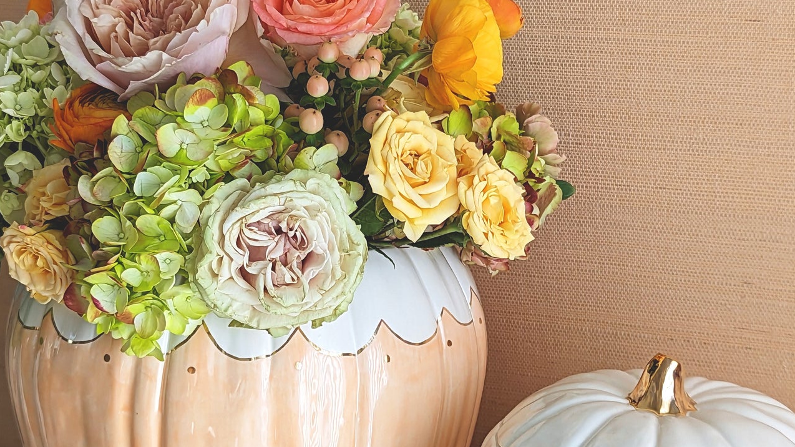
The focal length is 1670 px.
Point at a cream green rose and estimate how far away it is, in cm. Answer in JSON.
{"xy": [279, 251], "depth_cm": 71.2}
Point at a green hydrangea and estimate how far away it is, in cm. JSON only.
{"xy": [168, 200], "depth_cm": 71.7}
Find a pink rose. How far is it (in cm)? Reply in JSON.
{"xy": [153, 8], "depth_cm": 75.0}
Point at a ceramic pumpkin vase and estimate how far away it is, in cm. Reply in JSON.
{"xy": [256, 429], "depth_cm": 75.5}
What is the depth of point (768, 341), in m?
0.876
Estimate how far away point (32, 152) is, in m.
0.807
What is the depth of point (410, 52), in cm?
79.9
